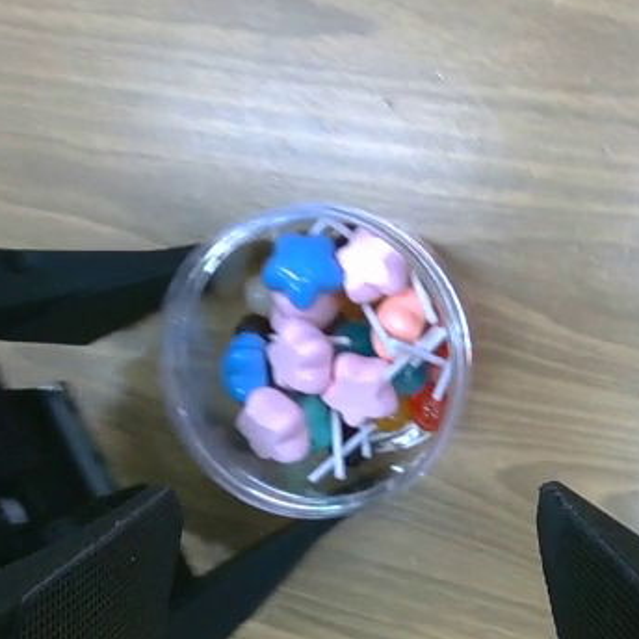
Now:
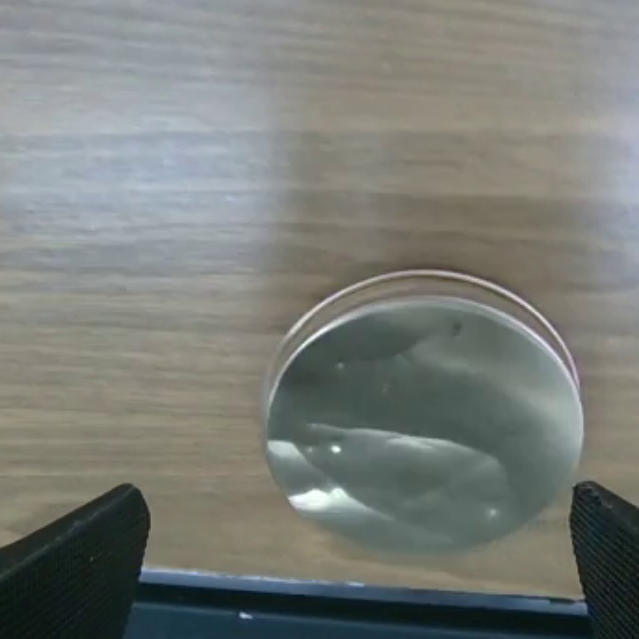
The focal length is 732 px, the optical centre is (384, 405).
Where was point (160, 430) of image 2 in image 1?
out of view
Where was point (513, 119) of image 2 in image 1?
out of view
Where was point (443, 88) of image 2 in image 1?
out of view
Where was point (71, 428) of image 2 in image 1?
out of view
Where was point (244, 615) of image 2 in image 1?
out of view
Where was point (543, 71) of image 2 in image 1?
out of view
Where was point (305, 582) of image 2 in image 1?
out of view
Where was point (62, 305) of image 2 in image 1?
out of view
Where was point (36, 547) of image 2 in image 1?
on the gripper
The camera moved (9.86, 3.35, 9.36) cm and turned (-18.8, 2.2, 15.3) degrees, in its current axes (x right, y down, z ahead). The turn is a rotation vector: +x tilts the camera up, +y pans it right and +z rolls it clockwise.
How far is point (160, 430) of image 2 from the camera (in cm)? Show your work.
Same point in image 1: out of view, so can't triangulate
Estimated depth ≈ 21.4 cm
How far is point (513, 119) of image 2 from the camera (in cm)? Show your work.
Same point in image 1: out of view, so can't triangulate
Estimated depth ≈ 15.9 cm
